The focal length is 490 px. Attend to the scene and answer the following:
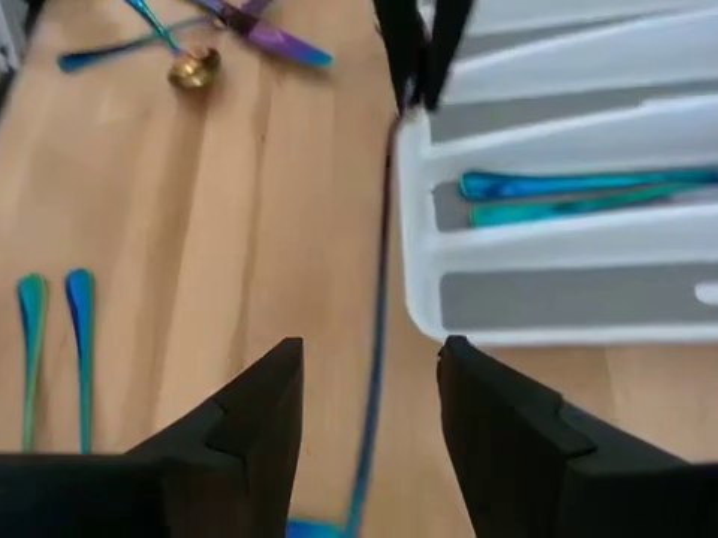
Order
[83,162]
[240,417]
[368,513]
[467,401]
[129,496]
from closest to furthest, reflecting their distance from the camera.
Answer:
[129,496]
[240,417]
[467,401]
[368,513]
[83,162]

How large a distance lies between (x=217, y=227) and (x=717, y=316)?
0.277 metres

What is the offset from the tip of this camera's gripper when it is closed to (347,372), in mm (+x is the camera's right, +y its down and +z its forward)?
(-9, 36, 149)

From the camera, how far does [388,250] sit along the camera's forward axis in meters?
0.285

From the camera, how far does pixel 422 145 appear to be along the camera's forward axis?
295 millimetres

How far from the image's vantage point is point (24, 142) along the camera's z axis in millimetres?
364

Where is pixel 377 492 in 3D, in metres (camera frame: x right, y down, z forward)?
(0.009, 0.108, 0.233)

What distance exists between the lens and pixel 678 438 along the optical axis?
228 mm

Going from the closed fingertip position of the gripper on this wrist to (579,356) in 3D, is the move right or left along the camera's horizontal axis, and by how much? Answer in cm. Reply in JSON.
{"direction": "right", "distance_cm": 10.7}

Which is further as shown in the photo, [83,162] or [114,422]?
[83,162]

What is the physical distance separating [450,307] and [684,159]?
6.10 inches

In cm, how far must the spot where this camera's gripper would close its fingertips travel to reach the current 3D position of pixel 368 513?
15.4

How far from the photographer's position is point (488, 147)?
0.940 feet

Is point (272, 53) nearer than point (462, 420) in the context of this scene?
No

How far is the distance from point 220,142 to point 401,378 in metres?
0.207

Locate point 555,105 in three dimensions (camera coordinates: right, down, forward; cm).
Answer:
(12.2, -10.2, 31.0)

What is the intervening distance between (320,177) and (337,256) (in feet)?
0.194

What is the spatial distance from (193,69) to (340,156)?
0.140 metres

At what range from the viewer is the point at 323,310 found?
27.5 centimetres

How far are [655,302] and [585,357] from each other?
46mm

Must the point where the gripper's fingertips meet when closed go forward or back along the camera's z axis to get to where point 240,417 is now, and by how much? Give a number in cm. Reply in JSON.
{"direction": "back", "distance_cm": 4.4}

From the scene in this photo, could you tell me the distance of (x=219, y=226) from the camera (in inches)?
12.12

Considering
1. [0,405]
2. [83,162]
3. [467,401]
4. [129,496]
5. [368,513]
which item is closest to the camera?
[129,496]

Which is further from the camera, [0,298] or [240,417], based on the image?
[0,298]

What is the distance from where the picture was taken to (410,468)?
235 mm

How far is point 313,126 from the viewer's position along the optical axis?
332 mm

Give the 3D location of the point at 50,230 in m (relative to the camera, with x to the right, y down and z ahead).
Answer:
(-0.217, -0.027, 0.324)
